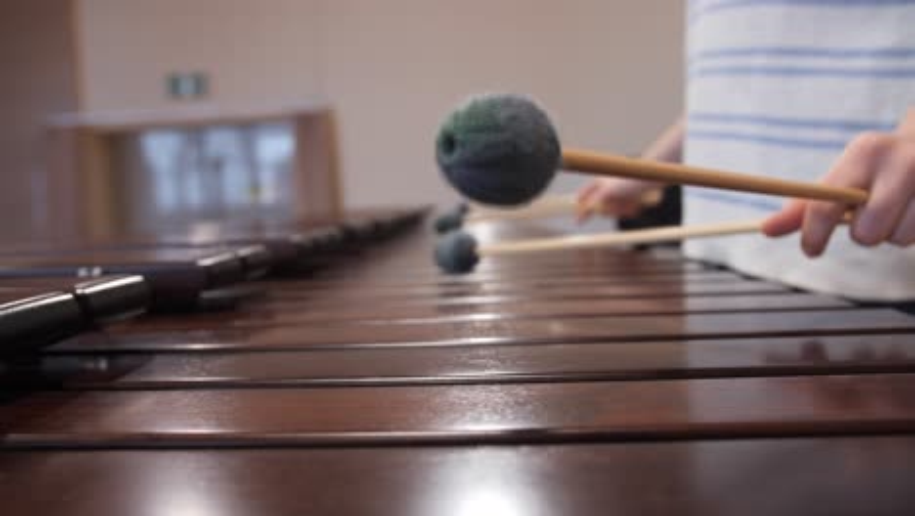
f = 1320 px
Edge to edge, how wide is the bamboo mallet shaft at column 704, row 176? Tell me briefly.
That'd be about 7 mm.
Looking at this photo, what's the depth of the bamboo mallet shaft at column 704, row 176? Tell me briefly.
Around 656 mm.
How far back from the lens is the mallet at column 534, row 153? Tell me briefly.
About 577 mm from the camera.
